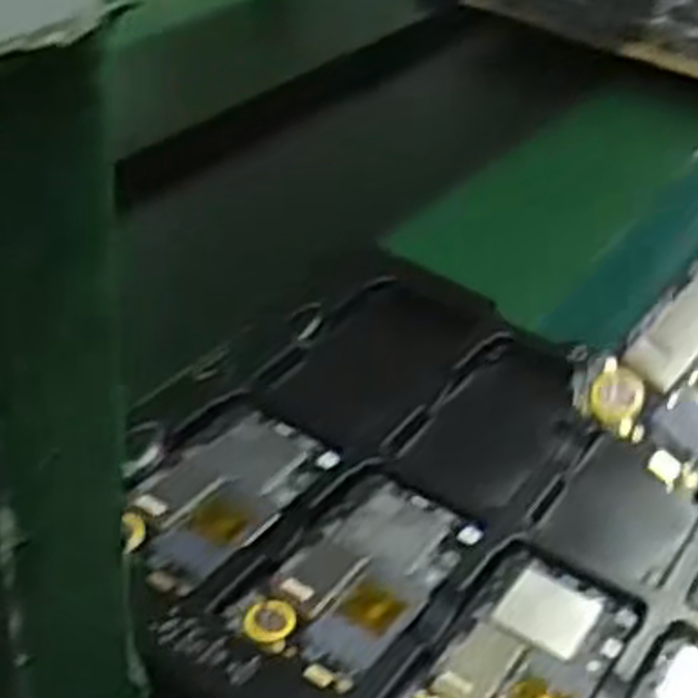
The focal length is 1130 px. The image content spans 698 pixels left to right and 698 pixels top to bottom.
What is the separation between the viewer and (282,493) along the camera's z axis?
54.8cm

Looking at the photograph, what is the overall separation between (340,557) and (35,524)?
0.853ft

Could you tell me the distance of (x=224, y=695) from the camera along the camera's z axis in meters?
0.448

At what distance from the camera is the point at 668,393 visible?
0.438 meters

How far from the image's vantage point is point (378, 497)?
550 mm

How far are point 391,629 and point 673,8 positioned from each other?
792 millimetres

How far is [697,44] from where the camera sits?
103.5cm

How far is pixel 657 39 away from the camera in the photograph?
1052 mm

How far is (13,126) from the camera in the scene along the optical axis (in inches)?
8.51

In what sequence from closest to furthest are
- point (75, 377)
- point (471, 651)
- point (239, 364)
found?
1. point (75, 377)
2. point (471, 651)
3. point (239, 364)

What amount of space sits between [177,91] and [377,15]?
0.246 meters

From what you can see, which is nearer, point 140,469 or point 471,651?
point 471,651

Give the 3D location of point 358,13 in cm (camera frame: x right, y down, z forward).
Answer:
(1.3, -38.6, 132.7)

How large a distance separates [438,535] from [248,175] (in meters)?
0.486

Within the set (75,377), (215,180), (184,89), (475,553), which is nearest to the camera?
(75,377)

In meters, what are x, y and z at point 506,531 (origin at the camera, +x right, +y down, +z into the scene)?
(0.076, 0.089, 0.540)

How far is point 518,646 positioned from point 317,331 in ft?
0.804

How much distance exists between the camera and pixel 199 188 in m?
0.939

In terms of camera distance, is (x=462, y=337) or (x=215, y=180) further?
(x=215, y=180)

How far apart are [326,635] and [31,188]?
0.976ft

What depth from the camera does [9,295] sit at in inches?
9.28

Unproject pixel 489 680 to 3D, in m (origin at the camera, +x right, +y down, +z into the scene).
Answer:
(0.060, 0.141, 0.468)

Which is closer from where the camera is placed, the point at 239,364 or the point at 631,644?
the point at 631,644
